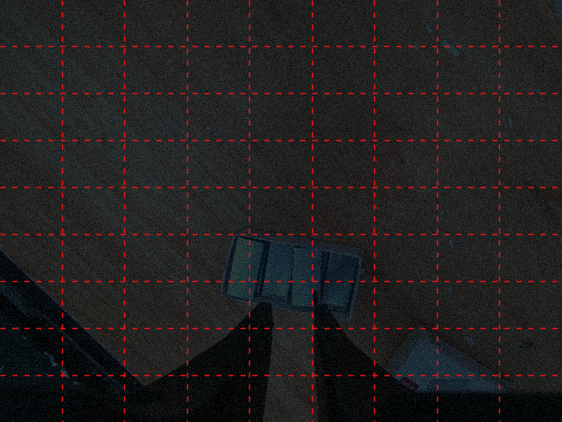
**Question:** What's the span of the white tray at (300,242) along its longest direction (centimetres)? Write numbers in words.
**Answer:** Six centimetres

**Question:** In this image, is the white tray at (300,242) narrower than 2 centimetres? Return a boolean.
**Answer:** False

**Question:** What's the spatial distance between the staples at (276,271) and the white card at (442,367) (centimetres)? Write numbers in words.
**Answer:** Eight centimetres

